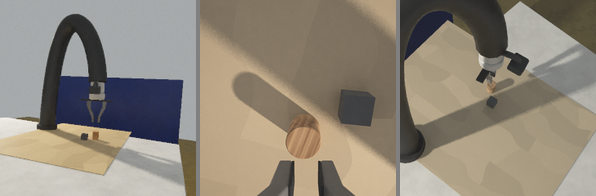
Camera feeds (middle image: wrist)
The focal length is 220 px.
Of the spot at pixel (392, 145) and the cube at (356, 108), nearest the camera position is the cube at (356, 108).
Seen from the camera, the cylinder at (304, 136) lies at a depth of 150 millimeters.
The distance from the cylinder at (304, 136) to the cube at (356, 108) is 42 millimeters.
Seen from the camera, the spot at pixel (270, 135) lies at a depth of 184 millimeters.
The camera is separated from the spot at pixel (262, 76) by 174 millimeters.
